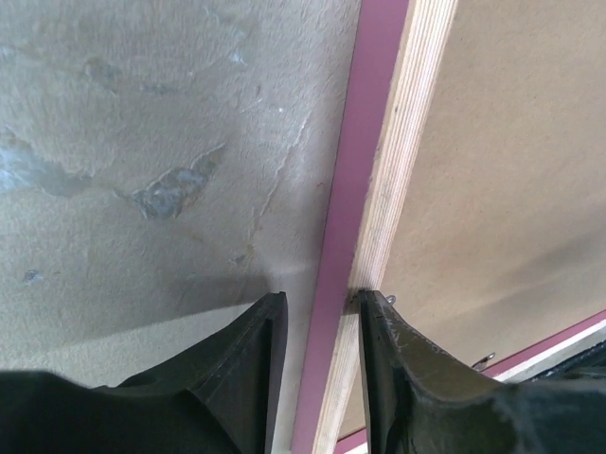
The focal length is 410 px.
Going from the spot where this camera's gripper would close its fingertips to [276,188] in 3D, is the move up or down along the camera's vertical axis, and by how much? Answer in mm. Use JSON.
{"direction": "up", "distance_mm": 38}

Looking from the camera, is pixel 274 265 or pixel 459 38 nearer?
pixel 459 38

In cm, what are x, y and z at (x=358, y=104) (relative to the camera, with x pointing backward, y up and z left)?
(-11.7, 3.6, -1.6)

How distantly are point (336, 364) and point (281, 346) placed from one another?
0.05 metres

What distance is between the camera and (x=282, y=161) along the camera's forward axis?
0.12 metres

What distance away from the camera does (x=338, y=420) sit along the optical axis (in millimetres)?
197

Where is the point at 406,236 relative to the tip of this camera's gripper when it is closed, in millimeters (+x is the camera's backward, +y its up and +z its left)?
(-8, 23, -33)

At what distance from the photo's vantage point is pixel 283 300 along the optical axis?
13.1cm

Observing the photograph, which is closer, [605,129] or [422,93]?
[422,93]

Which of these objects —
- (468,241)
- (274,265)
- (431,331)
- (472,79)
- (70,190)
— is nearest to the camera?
(70,190)

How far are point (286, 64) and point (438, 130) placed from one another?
0.184 feet

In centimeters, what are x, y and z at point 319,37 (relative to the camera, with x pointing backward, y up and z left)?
(-10.8, 5.0, -0.5)

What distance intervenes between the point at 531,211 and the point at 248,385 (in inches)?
6.63

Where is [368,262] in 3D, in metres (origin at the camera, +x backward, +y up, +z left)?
(-0.141, -0.012, -0.023)

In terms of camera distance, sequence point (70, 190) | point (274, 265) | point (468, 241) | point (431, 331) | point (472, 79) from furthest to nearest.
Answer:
point (431, 331)
point (468, 241)
point (274, 265)
point (472, 79)
point (70, 190)

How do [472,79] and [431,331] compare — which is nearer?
[472,79]

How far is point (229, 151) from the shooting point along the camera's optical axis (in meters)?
0.12

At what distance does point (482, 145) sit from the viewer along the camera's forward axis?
0.480 ft

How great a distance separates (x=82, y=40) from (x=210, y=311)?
0.298 feet

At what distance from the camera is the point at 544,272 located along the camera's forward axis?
23.9 centimetres

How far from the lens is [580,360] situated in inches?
18.13

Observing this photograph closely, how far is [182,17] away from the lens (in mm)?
93

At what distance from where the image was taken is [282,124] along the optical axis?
0.12m

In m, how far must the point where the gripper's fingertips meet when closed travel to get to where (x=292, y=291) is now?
0.02

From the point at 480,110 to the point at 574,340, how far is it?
0.30m

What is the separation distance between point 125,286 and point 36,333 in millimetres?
26

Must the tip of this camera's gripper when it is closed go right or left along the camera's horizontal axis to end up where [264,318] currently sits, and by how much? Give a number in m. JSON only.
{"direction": "left", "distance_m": 0.018}
